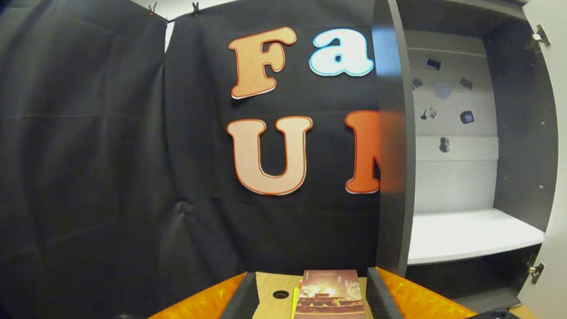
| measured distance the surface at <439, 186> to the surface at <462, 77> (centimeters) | 39 |
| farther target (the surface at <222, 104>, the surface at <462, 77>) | surface at <222, 104> |
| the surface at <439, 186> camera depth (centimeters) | 59 |
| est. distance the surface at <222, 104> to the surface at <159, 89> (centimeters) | 32 |
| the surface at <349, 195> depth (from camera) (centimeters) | 86 |
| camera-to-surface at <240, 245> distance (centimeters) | 102 |
